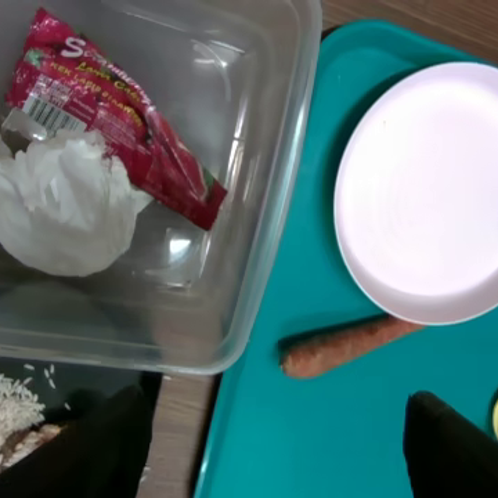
how far forward must the claw go to be level with the red wrapper @ [114, 116] -> 19.7 cm
Give the lateral move that would center the gripper on the red wrapper @ [114, 116]. -> 9.5 cm to the left
Sideways, where's the plate @ [447, 187] compared to the fingertips? -> 12.7 cm to the right
Find the gripper-frame vertical offset from the pointing axis to the red wrapper @ [114, 116]. -> 2.7 cm up
After a 56 cm push forward along its pointing axis, is the end effector still shy of the plate @ [447, 187]? -> No
